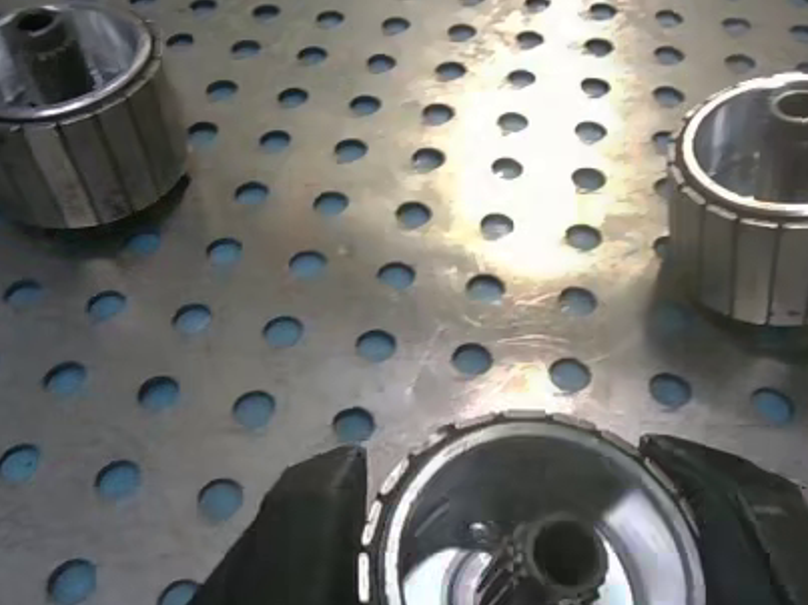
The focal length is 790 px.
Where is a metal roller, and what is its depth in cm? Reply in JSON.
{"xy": [798, 171], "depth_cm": 12.1}
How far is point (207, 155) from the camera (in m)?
0.16
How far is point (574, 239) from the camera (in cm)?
14.4
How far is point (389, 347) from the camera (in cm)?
13.1
